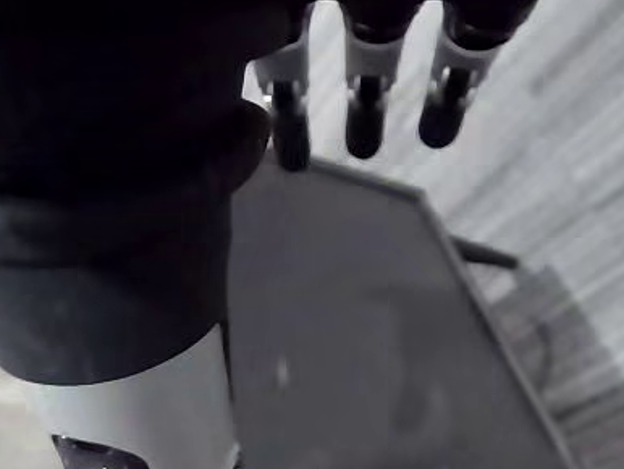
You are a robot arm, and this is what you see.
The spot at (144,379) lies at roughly 2.7 inches from the camera.
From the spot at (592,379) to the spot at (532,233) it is 8.4 inches.
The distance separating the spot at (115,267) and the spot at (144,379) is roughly 0.7 inches.
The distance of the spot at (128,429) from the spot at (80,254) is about 1.2 inches.
